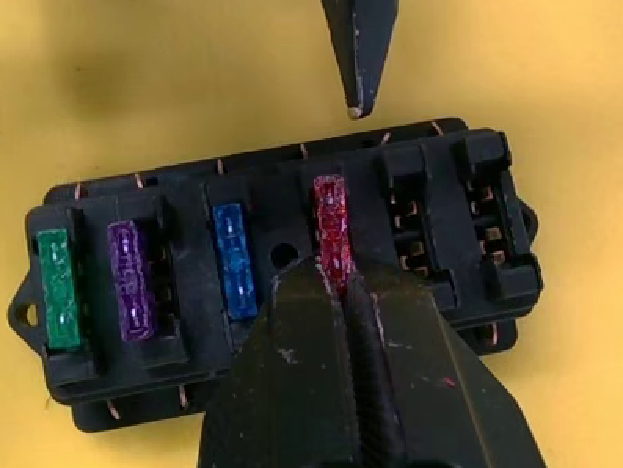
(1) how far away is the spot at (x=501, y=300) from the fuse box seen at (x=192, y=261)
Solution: 0.060 metres
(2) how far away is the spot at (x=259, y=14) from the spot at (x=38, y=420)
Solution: 0.105 metres
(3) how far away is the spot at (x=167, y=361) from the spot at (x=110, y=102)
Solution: 0.065 metres
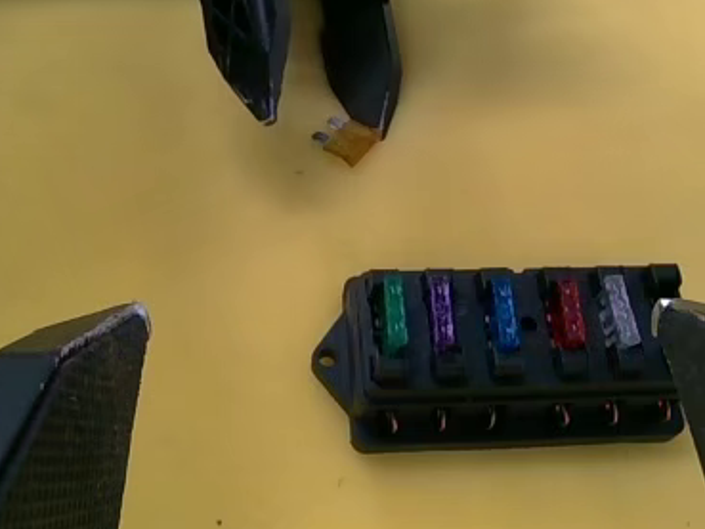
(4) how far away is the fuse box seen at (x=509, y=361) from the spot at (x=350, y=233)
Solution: 0.071 metres
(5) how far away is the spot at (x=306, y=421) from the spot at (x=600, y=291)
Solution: 0.090 metres
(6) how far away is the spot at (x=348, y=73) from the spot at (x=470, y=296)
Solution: 0.099 metres
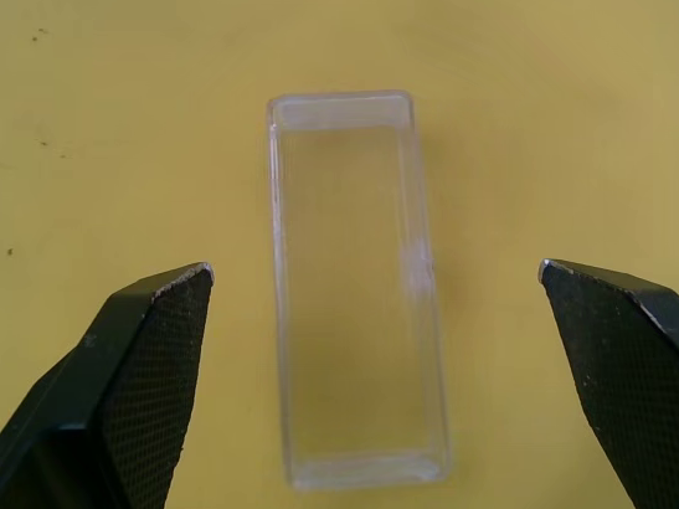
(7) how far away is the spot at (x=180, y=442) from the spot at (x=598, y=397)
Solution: 0.072 metres
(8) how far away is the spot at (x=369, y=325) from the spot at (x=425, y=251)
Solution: 0.023 metres
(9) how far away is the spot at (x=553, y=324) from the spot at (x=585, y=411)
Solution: 0.022 metres
